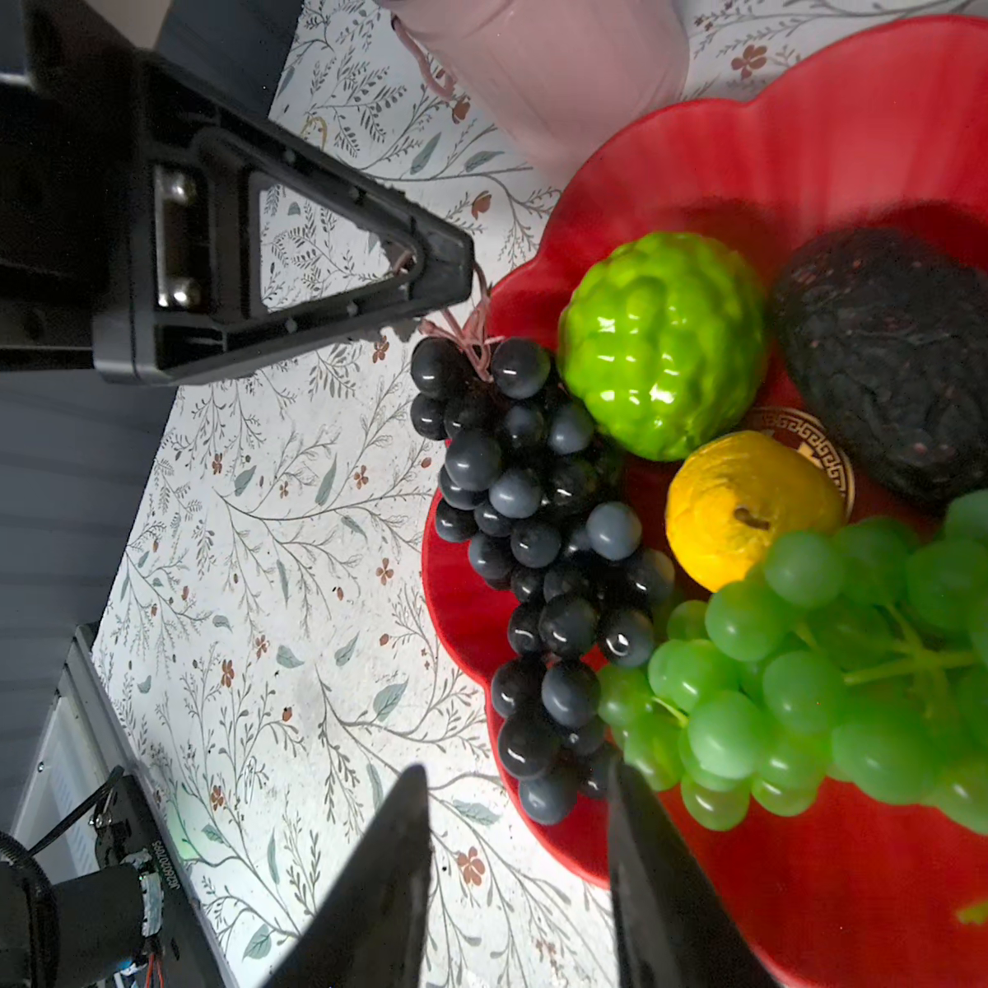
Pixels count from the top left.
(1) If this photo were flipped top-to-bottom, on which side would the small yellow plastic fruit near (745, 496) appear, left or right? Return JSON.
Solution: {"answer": "right"}
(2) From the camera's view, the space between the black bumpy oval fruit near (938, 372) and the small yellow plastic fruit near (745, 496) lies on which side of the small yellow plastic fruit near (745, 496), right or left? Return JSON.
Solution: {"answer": "right"}
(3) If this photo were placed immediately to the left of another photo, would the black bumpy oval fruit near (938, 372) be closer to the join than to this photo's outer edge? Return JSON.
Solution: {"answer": "yes"}
